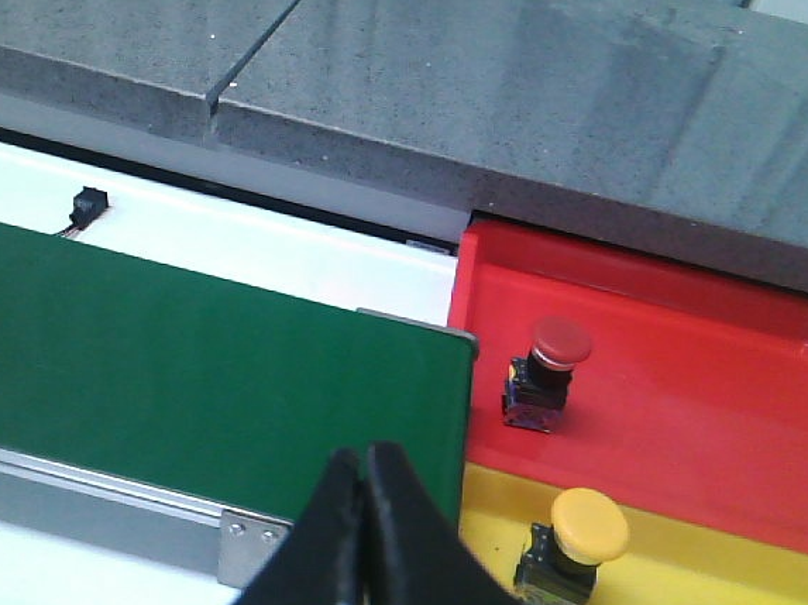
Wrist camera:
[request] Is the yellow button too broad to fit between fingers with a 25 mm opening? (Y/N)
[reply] Y
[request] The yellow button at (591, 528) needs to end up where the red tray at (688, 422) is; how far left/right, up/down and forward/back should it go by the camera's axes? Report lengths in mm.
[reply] right: 124, then up: 25, then forward: 164
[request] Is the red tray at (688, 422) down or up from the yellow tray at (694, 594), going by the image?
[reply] up
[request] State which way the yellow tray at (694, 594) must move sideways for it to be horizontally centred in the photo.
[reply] left
